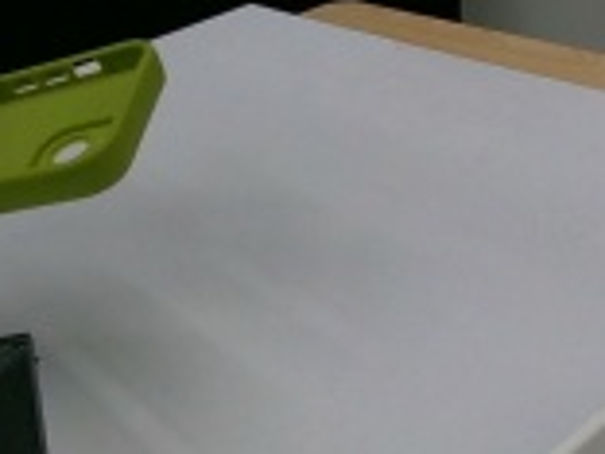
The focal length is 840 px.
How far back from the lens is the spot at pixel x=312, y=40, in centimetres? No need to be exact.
65 centimetres
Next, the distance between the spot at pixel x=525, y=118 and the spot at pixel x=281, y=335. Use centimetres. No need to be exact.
22 centimetres
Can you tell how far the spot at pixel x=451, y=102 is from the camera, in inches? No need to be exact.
20 inches
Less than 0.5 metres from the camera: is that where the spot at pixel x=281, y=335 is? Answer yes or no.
yes
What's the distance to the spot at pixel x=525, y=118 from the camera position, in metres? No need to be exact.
0.48 metres
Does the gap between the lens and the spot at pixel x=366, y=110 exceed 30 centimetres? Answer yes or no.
yes
